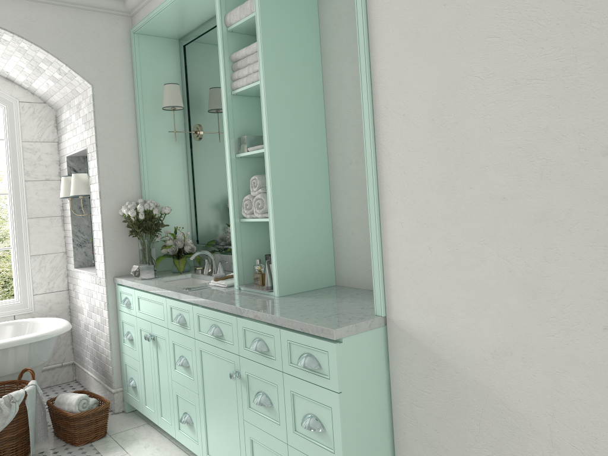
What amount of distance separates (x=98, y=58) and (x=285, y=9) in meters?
2.06

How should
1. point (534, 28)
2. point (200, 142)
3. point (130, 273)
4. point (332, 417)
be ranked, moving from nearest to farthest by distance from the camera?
point (534, 28) → point (332, 417) → point (130, 273) → point (200, 142)

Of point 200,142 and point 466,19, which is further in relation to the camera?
point 200,142

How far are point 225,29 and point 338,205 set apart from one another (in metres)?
1.34

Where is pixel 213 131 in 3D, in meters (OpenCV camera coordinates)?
(-0.76, -0.62, 4.40)

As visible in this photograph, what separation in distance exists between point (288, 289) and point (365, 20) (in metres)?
1.54

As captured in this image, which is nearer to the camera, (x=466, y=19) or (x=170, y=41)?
(x=466, y=19)

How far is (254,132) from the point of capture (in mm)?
3484

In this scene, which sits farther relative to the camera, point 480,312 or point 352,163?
point 352,163

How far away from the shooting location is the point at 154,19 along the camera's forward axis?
13.9 feet

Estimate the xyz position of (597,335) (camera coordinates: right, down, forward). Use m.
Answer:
(0.93, 0.41, 1.67)

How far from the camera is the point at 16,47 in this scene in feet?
14.0

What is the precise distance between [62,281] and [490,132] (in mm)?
4705

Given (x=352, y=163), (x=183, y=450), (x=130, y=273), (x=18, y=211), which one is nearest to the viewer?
(x=352, y=163)

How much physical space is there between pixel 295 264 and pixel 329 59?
49.8 inches

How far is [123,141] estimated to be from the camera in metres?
4.50

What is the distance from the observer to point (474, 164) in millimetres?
1980

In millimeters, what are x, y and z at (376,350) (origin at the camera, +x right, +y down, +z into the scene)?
(324, 647, 2361)

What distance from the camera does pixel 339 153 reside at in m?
3.20

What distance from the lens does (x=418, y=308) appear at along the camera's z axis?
7.34ft

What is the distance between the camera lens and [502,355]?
1937mm

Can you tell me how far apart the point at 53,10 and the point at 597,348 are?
14.3ft

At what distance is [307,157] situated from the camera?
318 centimetres
